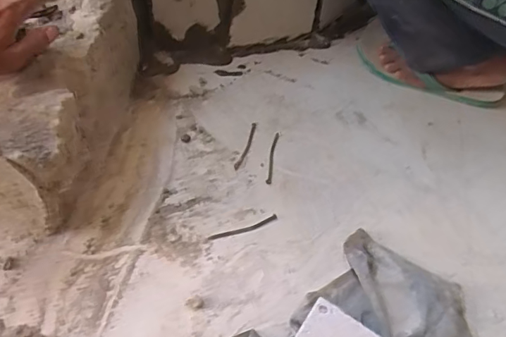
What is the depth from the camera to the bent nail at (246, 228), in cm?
65.9
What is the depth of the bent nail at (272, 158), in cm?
75.0
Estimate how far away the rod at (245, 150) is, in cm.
76.3
